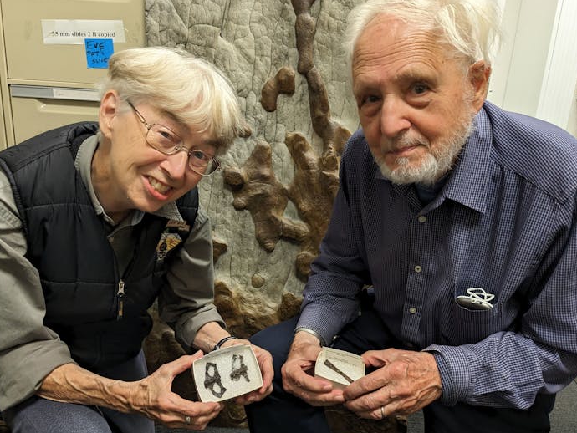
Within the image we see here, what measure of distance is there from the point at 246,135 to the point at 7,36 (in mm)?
1030

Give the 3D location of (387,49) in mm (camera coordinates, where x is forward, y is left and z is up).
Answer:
(1235, -223, 376)

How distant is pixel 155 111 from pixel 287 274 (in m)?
1.15

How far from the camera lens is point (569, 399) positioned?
245 centimetres

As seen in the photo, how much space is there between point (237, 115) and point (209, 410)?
73 centimetres

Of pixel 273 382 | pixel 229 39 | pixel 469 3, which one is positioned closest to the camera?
pixel 469 3

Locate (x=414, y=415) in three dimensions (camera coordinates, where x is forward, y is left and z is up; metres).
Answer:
(2.36, -0.54, -0.86)

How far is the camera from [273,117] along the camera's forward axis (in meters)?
2.11

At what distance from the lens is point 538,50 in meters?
2.66

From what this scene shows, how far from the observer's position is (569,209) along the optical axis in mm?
1224

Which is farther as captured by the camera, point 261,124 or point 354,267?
point 261,124

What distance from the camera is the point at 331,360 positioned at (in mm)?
1398

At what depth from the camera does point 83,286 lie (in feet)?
4.46

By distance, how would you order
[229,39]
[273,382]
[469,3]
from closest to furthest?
[469,3] → [273,382] → [229,39]

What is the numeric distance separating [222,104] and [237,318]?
1213mm

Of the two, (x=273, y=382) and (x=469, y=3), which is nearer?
(x=469, y=3)

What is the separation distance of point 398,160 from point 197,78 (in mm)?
519

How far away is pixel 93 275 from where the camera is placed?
1.36 m

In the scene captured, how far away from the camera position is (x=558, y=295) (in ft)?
4.16

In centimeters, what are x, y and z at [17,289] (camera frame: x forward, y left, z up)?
(126, 63, -17)

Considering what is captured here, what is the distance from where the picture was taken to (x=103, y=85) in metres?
1.35

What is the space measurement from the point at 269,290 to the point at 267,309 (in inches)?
3.2
